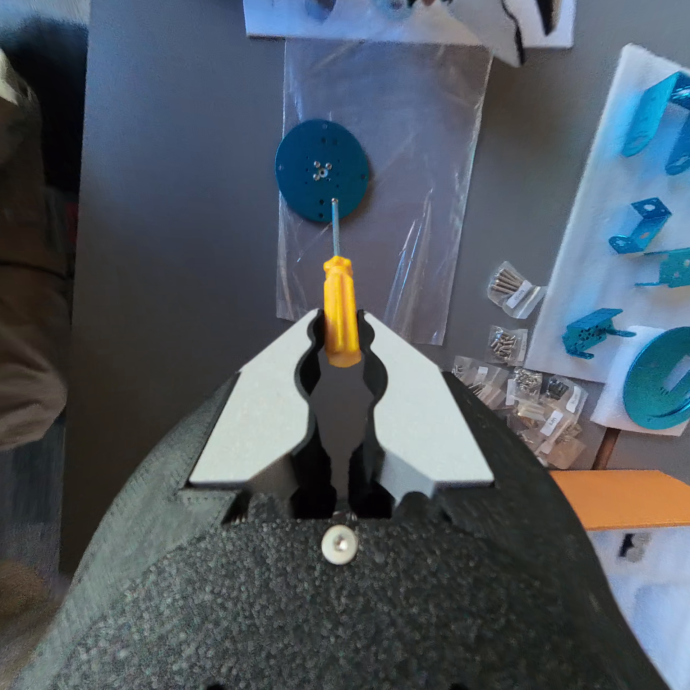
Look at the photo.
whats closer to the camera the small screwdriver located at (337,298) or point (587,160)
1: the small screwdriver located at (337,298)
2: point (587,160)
1
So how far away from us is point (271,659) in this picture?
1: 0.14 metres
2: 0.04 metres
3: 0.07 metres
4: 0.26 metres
2
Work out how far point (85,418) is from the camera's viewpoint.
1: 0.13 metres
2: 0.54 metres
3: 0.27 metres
3
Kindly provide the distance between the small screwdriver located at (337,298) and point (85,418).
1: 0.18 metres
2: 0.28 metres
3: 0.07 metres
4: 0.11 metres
2
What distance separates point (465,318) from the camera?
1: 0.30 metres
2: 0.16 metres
1
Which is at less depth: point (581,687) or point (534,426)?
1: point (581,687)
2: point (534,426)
1
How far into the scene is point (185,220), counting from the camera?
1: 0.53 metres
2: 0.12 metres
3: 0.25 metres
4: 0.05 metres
3
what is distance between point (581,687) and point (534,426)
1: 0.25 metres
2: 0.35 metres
2
